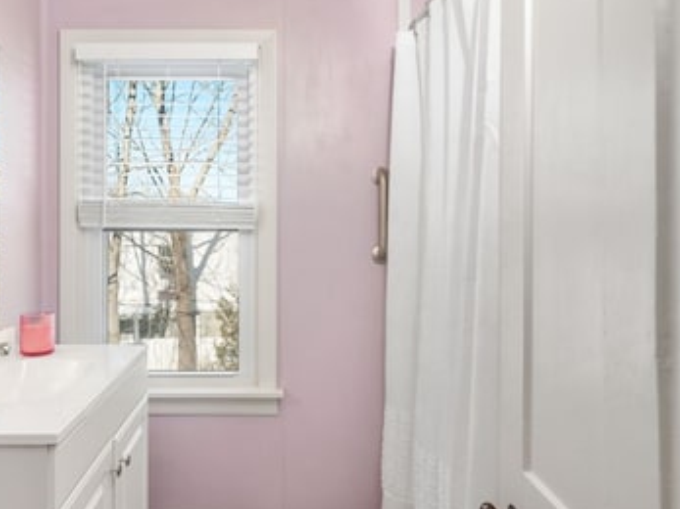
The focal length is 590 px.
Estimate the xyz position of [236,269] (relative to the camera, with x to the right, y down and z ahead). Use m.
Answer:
(-0.44, 0.06, 2.39)

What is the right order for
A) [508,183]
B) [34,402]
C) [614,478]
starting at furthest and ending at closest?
[34,402] → [508,183] → [614,478]

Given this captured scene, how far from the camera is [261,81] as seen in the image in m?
2.31

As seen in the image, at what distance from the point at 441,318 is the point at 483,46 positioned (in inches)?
29.5

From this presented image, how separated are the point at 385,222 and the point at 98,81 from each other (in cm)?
129

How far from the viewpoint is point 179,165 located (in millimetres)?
2292

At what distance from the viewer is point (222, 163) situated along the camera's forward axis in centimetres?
232

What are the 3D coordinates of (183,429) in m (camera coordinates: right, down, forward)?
(-0.64, 0.71, 2.32)

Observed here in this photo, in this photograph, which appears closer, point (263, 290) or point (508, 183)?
point (508, 183)

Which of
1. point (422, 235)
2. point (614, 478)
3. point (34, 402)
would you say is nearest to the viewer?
point (614, 478)

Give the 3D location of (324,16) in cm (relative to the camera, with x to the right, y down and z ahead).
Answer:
(-7, -95, 234)

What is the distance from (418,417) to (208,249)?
3.44 feet

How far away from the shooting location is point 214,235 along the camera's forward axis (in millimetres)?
2370

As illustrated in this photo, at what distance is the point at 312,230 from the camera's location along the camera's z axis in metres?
2.36

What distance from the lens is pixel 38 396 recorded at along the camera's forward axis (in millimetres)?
1624

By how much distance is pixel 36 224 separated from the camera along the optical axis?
2173 millimetres

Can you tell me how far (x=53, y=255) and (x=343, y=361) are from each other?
1.25 metres

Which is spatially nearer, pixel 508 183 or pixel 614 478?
pixel 614 478

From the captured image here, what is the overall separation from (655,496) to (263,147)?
1.91 metres

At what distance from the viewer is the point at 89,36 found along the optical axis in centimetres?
222

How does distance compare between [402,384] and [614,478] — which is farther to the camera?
[402,384]

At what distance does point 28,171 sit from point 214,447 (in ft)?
4.30

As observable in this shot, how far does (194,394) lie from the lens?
2.30 meters
